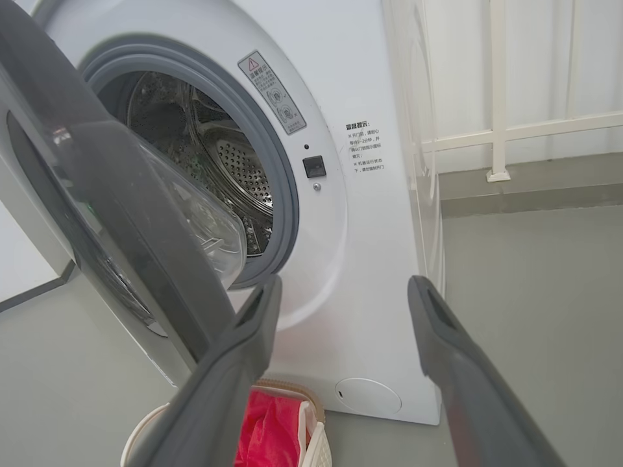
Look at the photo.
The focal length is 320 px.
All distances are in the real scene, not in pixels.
[request] Please compute the straight-line distance between point (x=609, y=165) and point (x=25, y=37). Tell me briefly.
[reply] Looks like 1.286 m.
[request] Camera distance of point (x=609, y=165)? Tell me briefly.
[reply] Close to 0.879 m.
[request] distance camera point (x=337, y=292)
Tell me briefly.
[reply] About 0.377 m.
[request] Figure out whether point (x=25, y=37) or point (x=326, y=235) is nearer the camera. Tell me briefly.
[reply] Closer: point (x=25, y=37)
[request] Between point (x=485, y=290) and point (x=337, y=292), what's the distance? Answer in a sentence.
[reply] My estimate is 0.476 m.
[request] How far into the scene is point (x=485, y=290), counting from the camera? Tell me briefly.
[reply] Looks like 0.682 m.
[request] Of point (x=574, y=78) and point (x=313, y=141), which is a longer way from the camera? Answer in a sentence.
[reply] The farther one is point (x=574, y=78).
[request] Please compute the straight-line distance between point (x=313, y=141) and point (x=326, y=235). Tell me briefly.
[reply] 0.109 m or so.
